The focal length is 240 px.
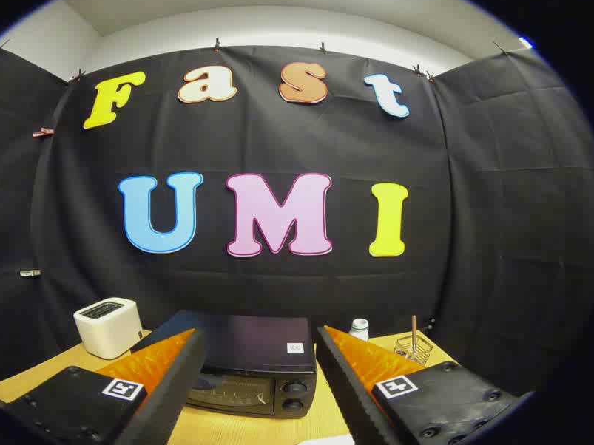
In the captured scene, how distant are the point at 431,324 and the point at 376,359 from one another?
116.2 cm

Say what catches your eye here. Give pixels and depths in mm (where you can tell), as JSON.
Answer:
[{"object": "white toaster", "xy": [107, 327], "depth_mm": 429}, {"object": "white-capped bottle", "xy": [358, 327], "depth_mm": 498}, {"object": "toaster oven", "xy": [257, 369], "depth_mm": 310}, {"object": "wire basket", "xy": [414, 348]}]

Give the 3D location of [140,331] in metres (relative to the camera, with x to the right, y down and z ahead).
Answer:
(-0.489, 0.404, 0.580)

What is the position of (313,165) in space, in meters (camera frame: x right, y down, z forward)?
(0.064, -0.239, 0.875)

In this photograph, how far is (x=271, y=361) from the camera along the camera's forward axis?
339mm

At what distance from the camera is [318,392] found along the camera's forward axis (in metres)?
0.434

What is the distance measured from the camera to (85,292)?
673 mm

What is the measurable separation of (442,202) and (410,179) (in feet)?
0.712

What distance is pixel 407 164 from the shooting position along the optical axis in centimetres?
95.1

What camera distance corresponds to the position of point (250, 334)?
0.437 m

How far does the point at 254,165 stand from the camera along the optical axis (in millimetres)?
837

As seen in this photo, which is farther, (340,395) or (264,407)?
(264,407)

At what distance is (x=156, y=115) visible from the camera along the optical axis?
0.775 metres

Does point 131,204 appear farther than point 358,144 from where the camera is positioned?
No

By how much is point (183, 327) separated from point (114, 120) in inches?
39.40

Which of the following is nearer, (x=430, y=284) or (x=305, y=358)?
(x=305, y=358)

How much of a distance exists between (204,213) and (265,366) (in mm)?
627

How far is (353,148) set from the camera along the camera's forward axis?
91.0 cm
